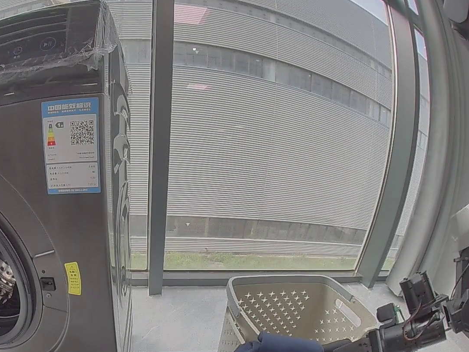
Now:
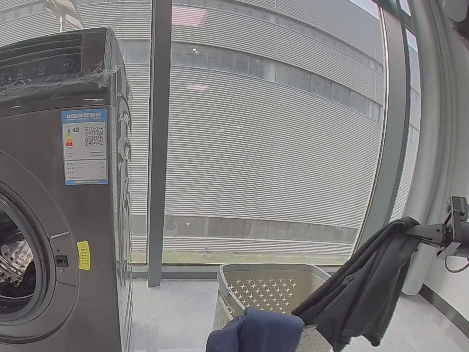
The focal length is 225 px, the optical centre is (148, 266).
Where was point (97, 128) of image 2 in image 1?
[86, 122]
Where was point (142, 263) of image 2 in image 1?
[142, 269]
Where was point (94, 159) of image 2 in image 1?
[83, 162]
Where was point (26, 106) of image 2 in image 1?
[0, 98]
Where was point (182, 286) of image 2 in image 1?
[184, 294]
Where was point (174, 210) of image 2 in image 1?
[174, 210]
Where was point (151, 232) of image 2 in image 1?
[152, 236]
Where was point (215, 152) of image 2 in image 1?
[219, 152]
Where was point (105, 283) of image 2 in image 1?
[100, 309]
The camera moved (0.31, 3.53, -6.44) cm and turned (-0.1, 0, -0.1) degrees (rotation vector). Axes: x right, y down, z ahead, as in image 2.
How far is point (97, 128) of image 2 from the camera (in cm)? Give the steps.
In image 1: (86, 122)
Lens distortion: too large to triangulate
Depth ≈ 28.7 cm
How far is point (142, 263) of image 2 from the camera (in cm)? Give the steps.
In image 1: (142, 269)
Lens distortion: small
Corrected for the turn = (142, 269) rotated by (0.1, 0, 0.1) degrees = (142, 269)
Shift in y = 269 − 263 = 6 px, too small to triangulate
Depth ≈ 126.0 cm
